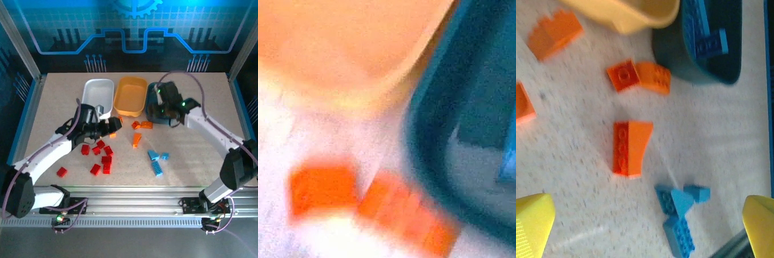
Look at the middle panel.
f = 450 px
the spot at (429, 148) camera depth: 262 mm
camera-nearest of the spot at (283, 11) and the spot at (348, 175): The spot at (348, 175)
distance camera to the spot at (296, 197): 278 mm
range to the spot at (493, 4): 278 mm
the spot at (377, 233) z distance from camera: 278 mm
